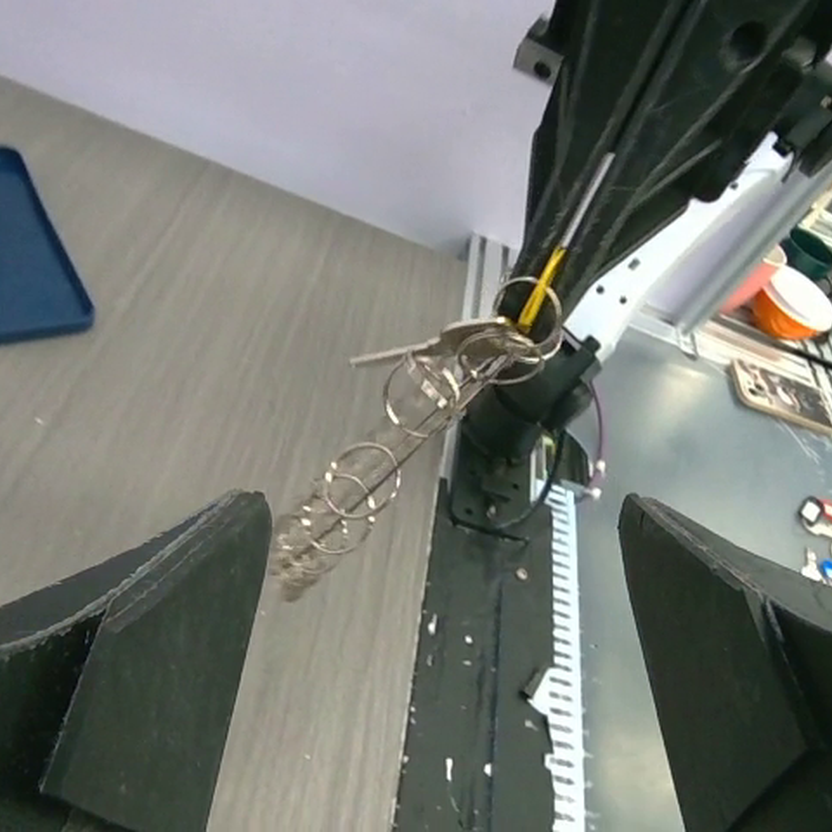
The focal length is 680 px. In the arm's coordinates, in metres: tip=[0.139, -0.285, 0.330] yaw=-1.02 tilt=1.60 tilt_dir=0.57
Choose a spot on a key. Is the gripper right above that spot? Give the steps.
Key: pixel (442, 345)
Where the gripper would land: (241, 812)
Error right in the picture: about -0.002 m
Error up in the picture: about 0.045 m
Picture right, in the arm's axes = (cos(yaw), sin(yaw)) = (cos(-1.02), sin(-1.02)) = (0.523, -0.852)
Picture up, in the arm's axes = (-sin(yaw), cos(yaw)) = (0.852, 0.523)
Move = error right * picture right + error up * picture up = -0.002 * (0.523, -0.852) + 0.045 * (0.852, 0.523) = (0.037, 0.025) m
Goal = tip + move = (0.139, -0.285) + (0.037, 0.025) = (0.176, -0.260) m
Length of the move = sqrt(0.037^2 + 0.025^2) = 0.045 m
Lined up (within 0.02 m)? 0.045 >= 0.02, so no
